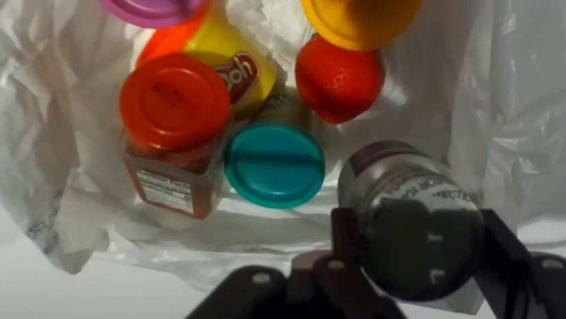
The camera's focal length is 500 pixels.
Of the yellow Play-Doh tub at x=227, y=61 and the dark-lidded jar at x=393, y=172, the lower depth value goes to the dark-lidded jar.
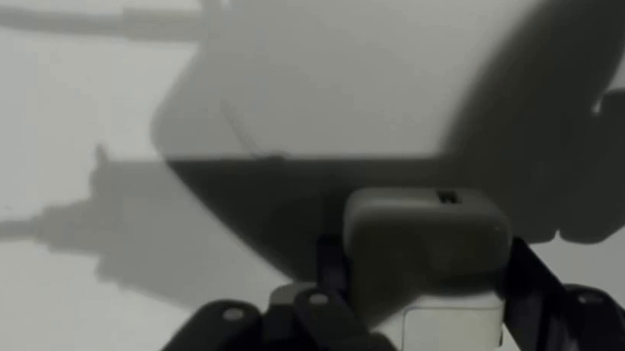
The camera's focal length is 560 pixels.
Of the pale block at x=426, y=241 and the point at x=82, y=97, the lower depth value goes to the pale block at x=426, y=241.
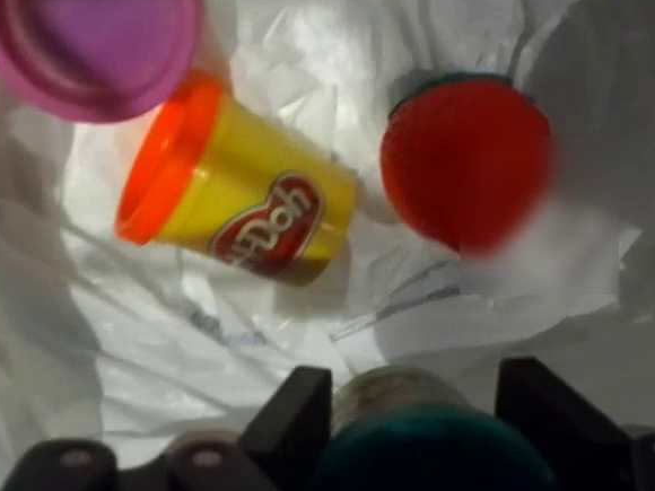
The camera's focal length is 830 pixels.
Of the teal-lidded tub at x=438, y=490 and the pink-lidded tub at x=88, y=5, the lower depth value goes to the teal-lidded tub.
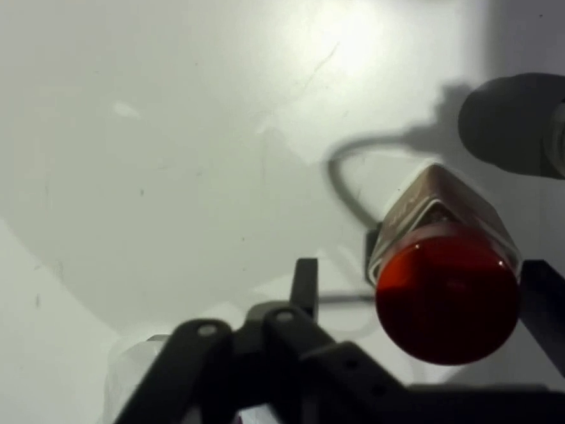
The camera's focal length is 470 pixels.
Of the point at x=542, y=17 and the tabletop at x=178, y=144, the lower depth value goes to the point at x=542, y=17.
